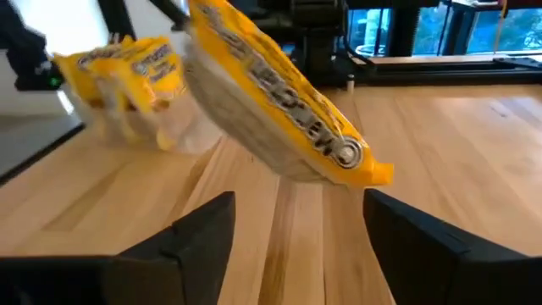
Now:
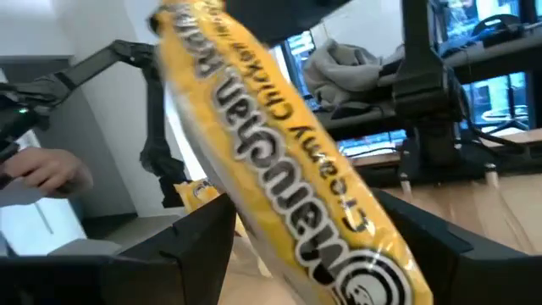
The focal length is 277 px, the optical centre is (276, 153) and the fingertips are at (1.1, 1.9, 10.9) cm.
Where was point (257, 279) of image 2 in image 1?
[152, 151]
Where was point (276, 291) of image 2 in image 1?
[172, 160]
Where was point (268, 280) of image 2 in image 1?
[164, 152]
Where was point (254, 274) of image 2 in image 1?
[149, 148]
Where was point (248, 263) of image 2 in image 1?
[143, 138]
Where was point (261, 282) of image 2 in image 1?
[156, 154]
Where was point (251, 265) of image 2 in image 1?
[148, 140]
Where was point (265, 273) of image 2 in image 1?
[164, 146]
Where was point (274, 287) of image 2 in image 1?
[170, 157]
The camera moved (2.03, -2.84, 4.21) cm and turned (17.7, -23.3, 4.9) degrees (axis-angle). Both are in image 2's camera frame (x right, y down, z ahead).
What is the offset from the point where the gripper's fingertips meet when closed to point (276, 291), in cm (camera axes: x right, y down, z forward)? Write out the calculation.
In image 1: (172, 160)
Lens distortion: small
Without the rotation = (172, 160) rotated by (-17.7, 23.3, -4.9) degrees = (292, 251)
Parallax in y = 251 - 291 = -40 px
Pixels from centre = 251 - 153 = 98 px
Depth = (focal length × move down - pixels from centre × move ahead) / parallax = (277 × (-2.84) - 98 × 4.21) / (-40) = (-786.68 - 412.58) / (-40) = -1199.26 / (-40) = 30.0 cm
Right of the camera ≈ 0.0 cm
Down from the camera ≈ 15.1 cm
From the fingertips = (right, down, depth) - fingertips = (0.0, 15.1, 30.0) - (1.1, 1.9, 10.9) = (-1.1, 13.2, 19.1) cm
Between the fingers? no
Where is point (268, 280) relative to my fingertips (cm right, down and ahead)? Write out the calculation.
In image 1: (164, 152)
Lens distortion: small
Without the rotation = (164, 152) rotated by (-17.7, 23.3, -4.9) degrees = (284, 243)
Parallax in y = 243 - 280 = -37 px
Pixels from centre = 243 - 153 = 90 px
Depth = (focal length × move down - pixels from centre × move ahead) / parallax = (277 × (-2.84) - 90 × 4.21) / (-37) = (-786.68 - 378.9) / (-37) = -1165.58 / (-37) = 31.5 cm
Right of the camera = (x - centre x) × depth / focal length = (268 - 276) × 31.5 / 277 = -0.9 cm
Down from the camera = (y - centre y) × depth / focal length = (280 - 153) × 31.5 / 277 = 14.4 cm
From the fingertips = (right, down, depth) - fingertips = (-0.9, 14.4, 31.5) - (1.1, 1.9, 10.9) = (-2.0, 12.5, 20.6) cm
Between the fingers? no
